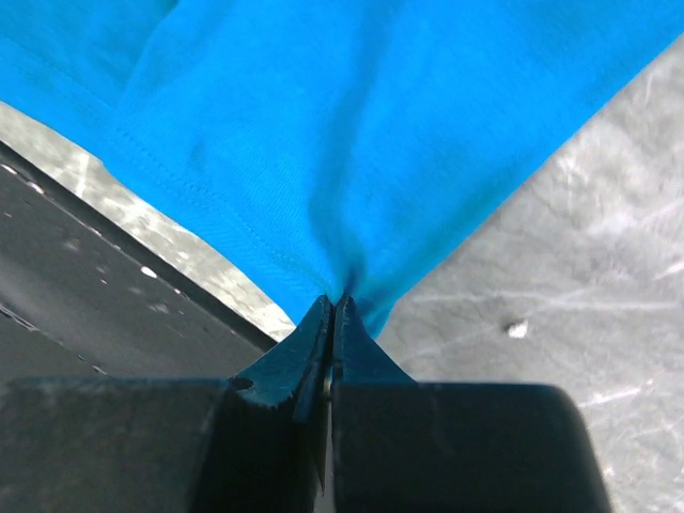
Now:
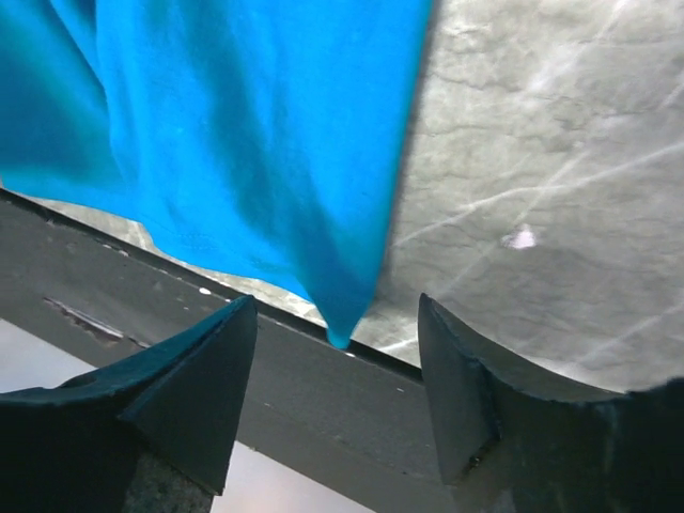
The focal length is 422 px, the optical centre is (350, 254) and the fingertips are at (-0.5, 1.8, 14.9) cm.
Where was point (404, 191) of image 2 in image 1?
[448, 262]
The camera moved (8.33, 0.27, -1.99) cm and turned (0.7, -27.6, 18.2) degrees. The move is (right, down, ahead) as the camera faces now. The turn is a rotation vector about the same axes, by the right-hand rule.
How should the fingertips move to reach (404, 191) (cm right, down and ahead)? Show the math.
In image 1: (448, 262)
Lens distortion: small
Corrected for the turn = (448, 262) rotated by (-0.7, 27.6, -18.2) degrees = (706, 192)
Shift in x = 706 - 404 = 302 px
Pixels from centre = 706 - 350 = 356 px
Depth = (focal length · move right - pixels from centre · move ahead) / shift = (422 · 8.33 - 356 · (-1.99)) / 302 = (3515.26 - (-708.44)) / 302 = 4223.7 / 302 = 14.0 cm
Right of the camera = (x - centre x) · depth / focal length = (404 - 350) · 14.0 / 422 = 1.8 cm
Down from the camera = (y - centre y) · depth / focal length = (191 - 254) · 14.0 / 422 = -2.1 cm
Offset = (right, down, depth) - fingertips = (1.8, -2.1, 14.0) - (-0.5, 1.8, 14.9) = (2.3, -3.9, -0.9) cm
Between the fingers? no
